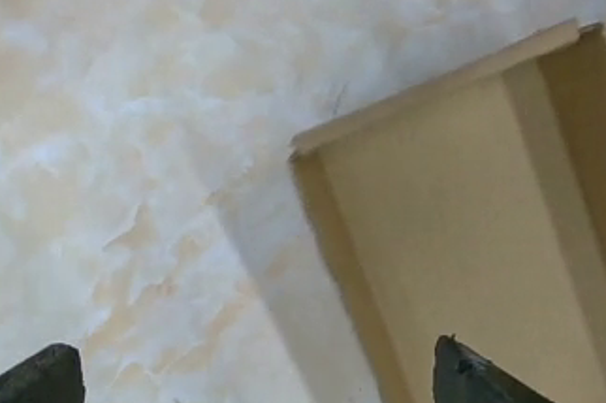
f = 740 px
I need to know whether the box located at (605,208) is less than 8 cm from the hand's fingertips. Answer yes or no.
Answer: no
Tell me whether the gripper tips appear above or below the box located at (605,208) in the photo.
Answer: below
